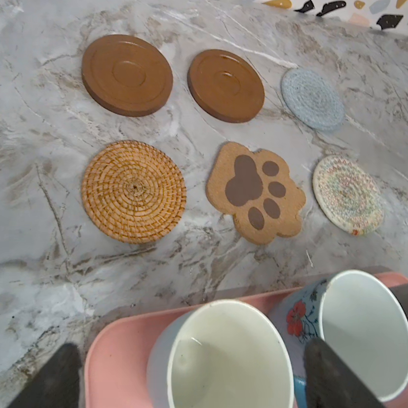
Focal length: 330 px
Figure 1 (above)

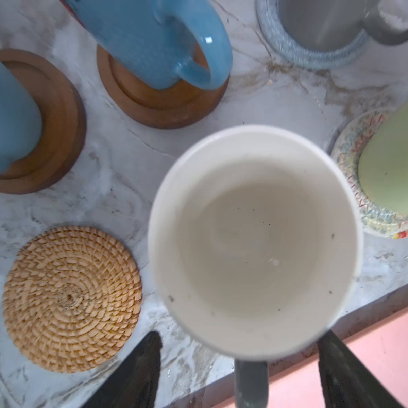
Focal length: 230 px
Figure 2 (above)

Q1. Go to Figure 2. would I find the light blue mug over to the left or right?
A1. left

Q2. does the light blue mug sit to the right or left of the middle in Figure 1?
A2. right

